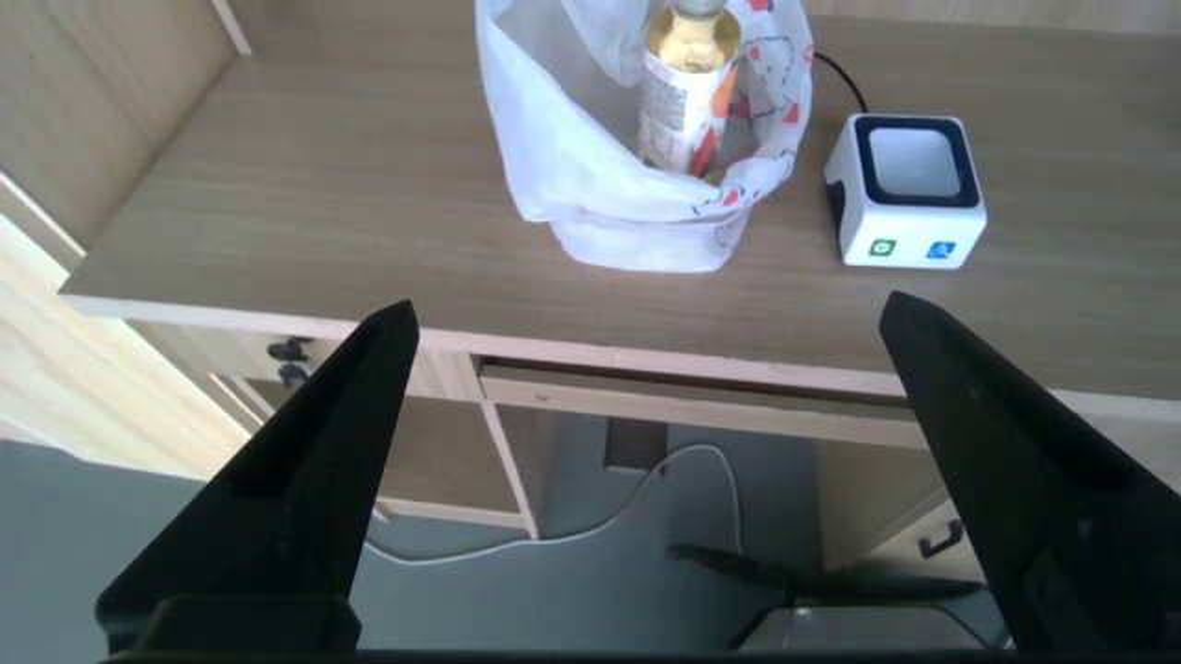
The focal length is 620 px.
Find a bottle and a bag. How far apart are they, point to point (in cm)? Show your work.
Bottle: at (694, 34), depth ≈ 41.7 cm
Bag: at (637, 218), depth ≈ 42.1 cm
Gap in the image plane ≈ 13.3 cm
Depth gap = 42.1 − 41.7 = 0.4 cm
Straight-line distance = √(gap in the image plane² + depth gap²) = √(13.3² + 0.4²) = 13.3 cm
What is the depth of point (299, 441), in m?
0.089
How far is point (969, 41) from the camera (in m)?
0.666
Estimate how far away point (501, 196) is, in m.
0.536
